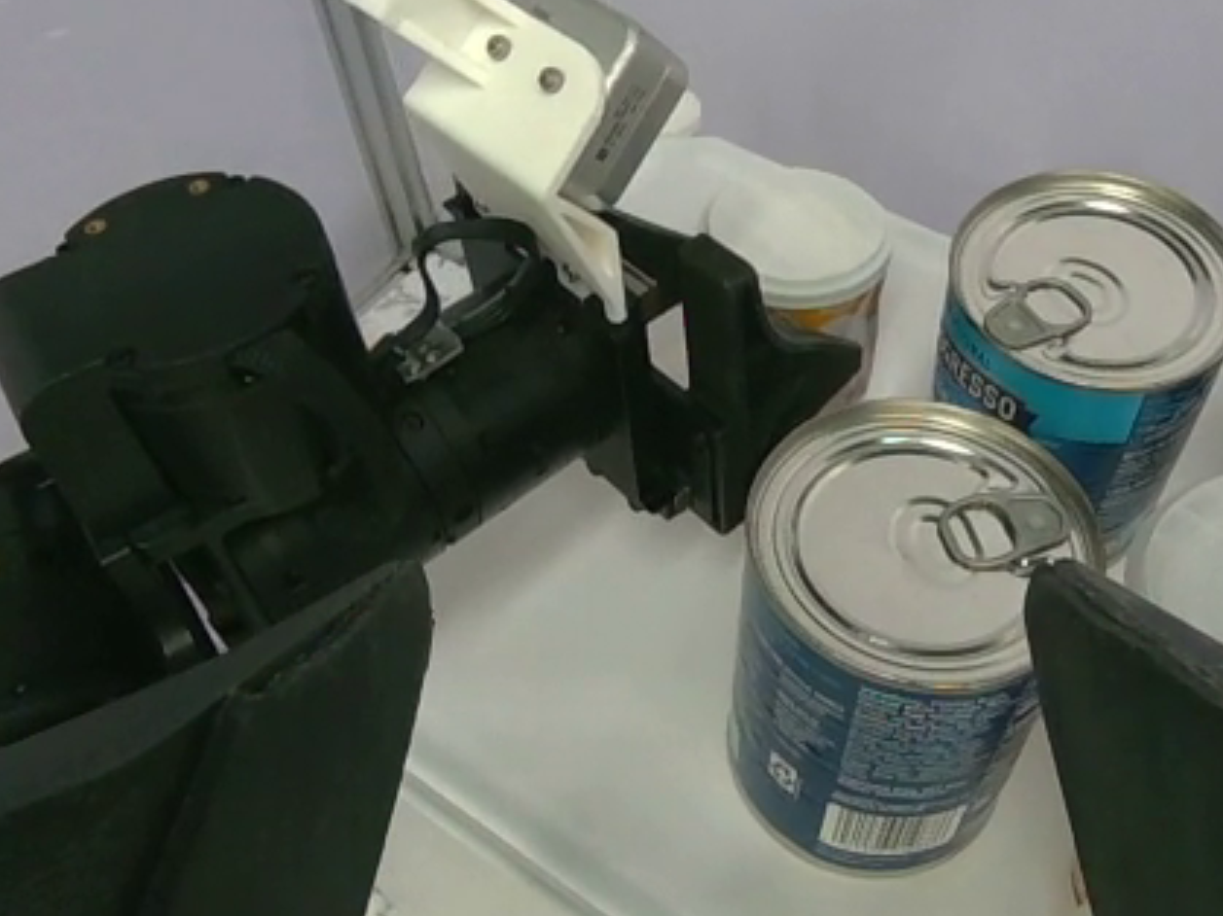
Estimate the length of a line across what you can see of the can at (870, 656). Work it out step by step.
Actual size ≈ 12.9 cm
Edge pixels: (788, 842), (976, 418)
Apparent size = √((976 - 788)² + (842 - 418)²) = 464 px
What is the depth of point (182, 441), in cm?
23.8
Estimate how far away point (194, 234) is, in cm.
24.0
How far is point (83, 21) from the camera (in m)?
0.664
